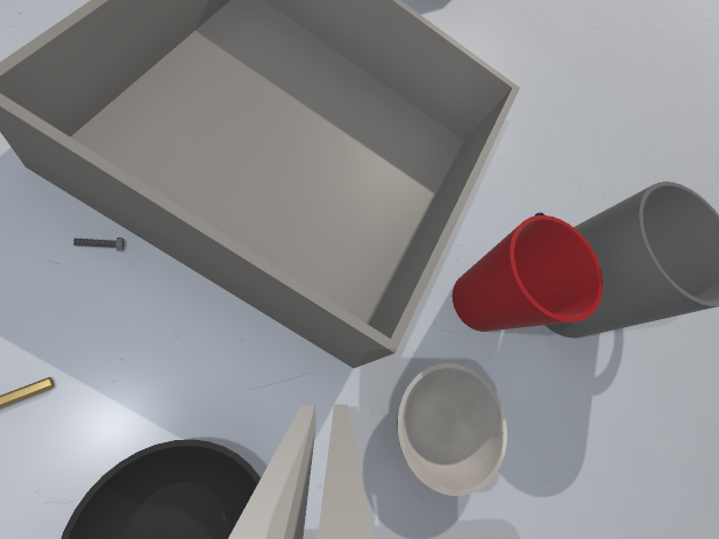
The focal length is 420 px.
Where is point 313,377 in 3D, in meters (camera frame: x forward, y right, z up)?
(0.281, -0.030, -0.072)

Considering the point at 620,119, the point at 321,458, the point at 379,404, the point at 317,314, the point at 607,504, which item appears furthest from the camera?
the point at 620,119

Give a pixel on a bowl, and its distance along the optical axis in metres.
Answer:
[165,498], 0.231 metres

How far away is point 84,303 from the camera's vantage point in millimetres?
252

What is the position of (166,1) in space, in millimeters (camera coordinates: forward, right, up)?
(286, -131, 182)

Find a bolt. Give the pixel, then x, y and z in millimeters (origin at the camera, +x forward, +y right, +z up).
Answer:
(100, 243), at (261, -160, 16)

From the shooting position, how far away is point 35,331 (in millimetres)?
240

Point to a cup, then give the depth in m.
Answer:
[542, 271], 0.313 m

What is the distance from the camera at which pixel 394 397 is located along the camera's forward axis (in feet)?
0.968

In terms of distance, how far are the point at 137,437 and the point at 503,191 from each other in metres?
0.345

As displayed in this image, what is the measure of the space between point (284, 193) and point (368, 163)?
0.257ft

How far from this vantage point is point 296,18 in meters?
0.370

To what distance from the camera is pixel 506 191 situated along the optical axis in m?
0.394

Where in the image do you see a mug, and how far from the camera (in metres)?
(638, 274), 0.270 metres

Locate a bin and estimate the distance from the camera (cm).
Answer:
(265, 142), 32.4 cm

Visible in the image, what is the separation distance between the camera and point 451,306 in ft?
1.095

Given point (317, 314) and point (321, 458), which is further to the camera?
point (321, 458)

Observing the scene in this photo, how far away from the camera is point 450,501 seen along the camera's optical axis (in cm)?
28.4

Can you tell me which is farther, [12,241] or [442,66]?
[442,66]

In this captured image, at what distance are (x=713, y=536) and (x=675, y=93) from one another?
50.5cm

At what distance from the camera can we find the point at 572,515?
309 mm

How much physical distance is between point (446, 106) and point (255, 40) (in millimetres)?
172
